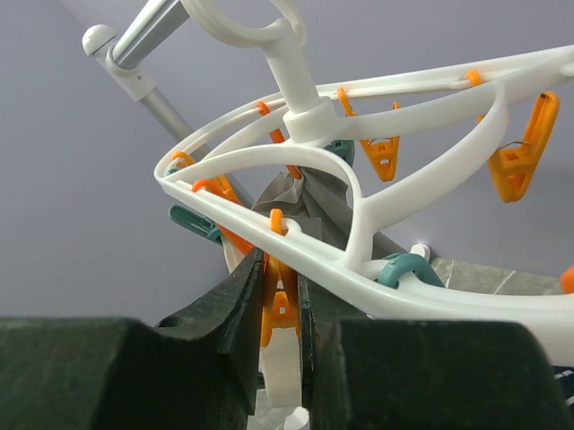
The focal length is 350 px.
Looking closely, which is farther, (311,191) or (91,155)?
(91,155)

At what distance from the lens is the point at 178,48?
0.622 meters

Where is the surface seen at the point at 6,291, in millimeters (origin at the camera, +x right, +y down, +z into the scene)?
(-542, 148, 657)

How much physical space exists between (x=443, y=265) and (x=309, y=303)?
1.874ft

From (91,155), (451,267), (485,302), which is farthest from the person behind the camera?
(91,155)

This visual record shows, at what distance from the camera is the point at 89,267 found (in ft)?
2.437

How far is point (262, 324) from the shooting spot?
127mm

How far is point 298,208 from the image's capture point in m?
0.163

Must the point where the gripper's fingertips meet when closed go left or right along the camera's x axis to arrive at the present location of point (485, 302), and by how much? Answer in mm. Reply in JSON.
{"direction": "right", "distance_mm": 48}

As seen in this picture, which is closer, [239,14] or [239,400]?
[239,400]

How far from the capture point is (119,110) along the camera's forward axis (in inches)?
29.97

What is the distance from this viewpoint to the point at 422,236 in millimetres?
607

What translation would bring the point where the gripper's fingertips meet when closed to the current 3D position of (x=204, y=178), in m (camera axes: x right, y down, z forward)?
(-0.044, -0.037, 0.043)

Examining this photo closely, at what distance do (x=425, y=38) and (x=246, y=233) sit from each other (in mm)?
335

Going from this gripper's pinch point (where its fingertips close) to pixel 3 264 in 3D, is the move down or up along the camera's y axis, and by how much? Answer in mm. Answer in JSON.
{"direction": "down", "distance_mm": 78}

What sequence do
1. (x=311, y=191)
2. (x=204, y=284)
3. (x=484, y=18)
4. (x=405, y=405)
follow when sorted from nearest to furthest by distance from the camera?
(x=405, y=405) → (x=311, y=191) → (x=484, y=18) → (x=204, y=284)

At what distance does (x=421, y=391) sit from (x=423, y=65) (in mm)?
417

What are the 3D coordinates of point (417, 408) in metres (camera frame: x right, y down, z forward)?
(0.010, 0.016, 0.029)

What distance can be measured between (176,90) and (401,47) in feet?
1.675

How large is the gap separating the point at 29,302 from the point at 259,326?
0.774 m

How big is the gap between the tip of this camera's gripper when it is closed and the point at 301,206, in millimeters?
27

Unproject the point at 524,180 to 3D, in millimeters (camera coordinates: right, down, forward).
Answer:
(116, -17, 176)

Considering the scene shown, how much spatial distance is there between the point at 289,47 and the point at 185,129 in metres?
0.208

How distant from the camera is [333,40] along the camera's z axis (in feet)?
1.401

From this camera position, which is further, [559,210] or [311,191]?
[559,210]

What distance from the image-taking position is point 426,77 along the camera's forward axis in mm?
182

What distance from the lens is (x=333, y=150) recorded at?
0.172 m
